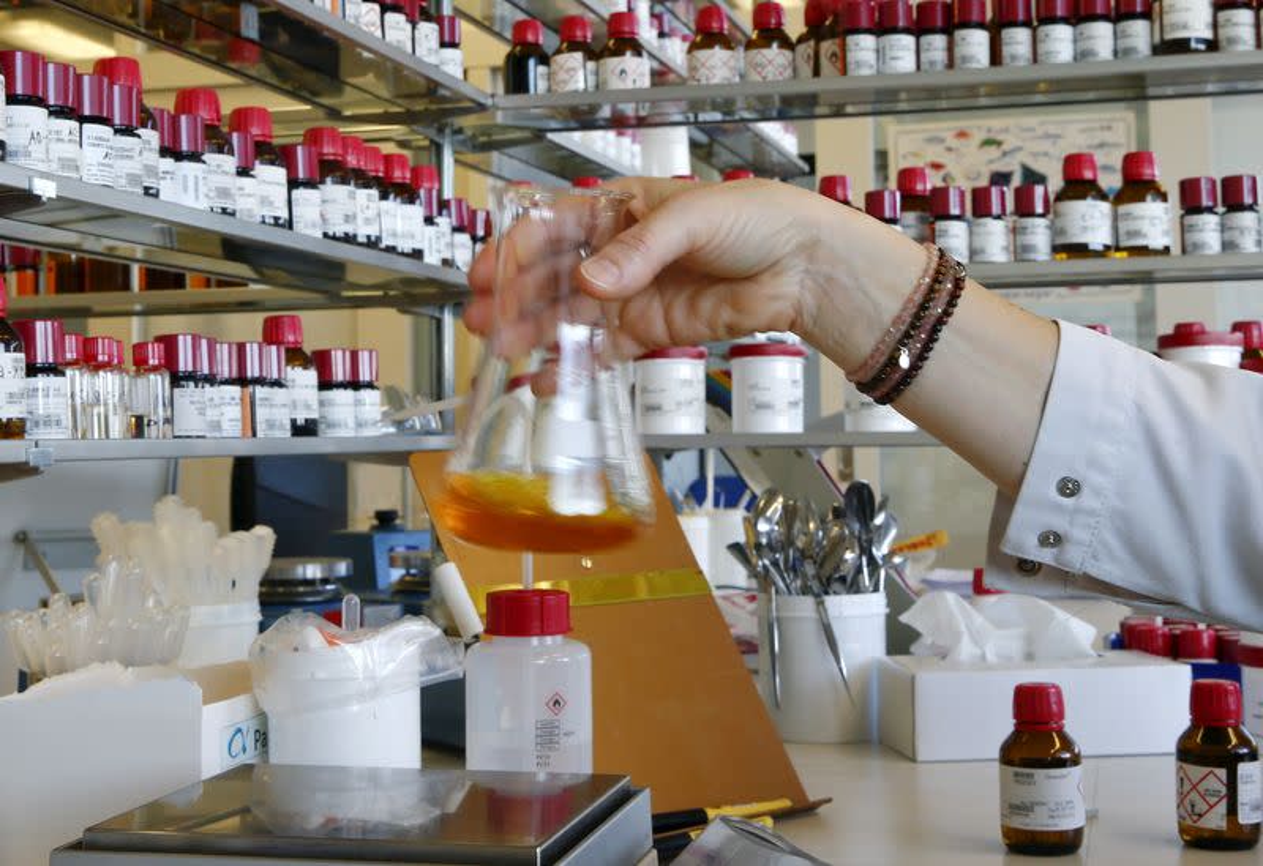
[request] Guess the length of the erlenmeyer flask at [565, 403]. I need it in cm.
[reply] 15 cm
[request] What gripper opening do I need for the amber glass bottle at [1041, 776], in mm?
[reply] 43 mm
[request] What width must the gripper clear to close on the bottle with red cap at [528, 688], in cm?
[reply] 6 cm
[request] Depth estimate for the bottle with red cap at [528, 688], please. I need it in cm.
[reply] 122 cm
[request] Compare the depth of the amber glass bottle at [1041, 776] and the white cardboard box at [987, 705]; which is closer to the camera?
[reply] the amber glass bottle
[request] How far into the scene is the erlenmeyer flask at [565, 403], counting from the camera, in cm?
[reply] 99 cm
